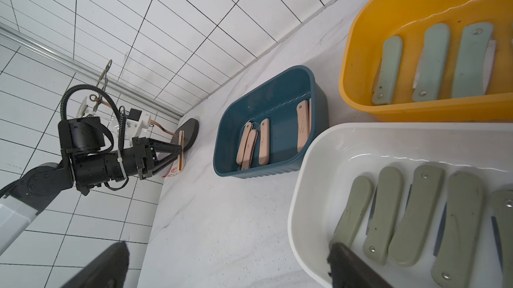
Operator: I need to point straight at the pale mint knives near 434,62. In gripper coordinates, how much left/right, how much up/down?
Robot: right 23.7 centimetres, then up 5.5 centimetres
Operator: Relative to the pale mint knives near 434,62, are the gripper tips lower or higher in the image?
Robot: lower
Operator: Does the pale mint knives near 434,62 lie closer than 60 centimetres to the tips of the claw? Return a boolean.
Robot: true
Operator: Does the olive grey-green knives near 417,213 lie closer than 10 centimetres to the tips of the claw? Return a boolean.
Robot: false
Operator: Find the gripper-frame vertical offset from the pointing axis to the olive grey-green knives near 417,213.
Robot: down 6.8 centimetres
